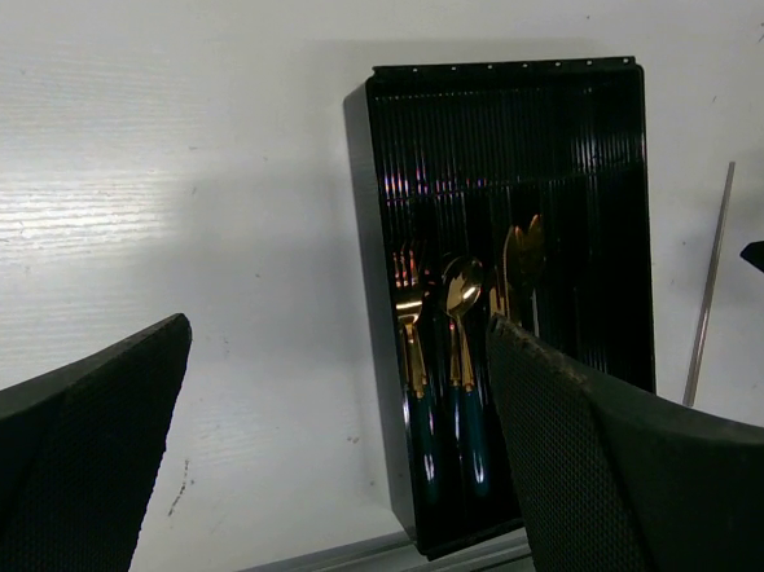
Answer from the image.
the black tray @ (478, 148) forward separation from fingertips along the gripper's axis (millimetres): 227
sideways move to the black tray (millimetres; positive means right): +95
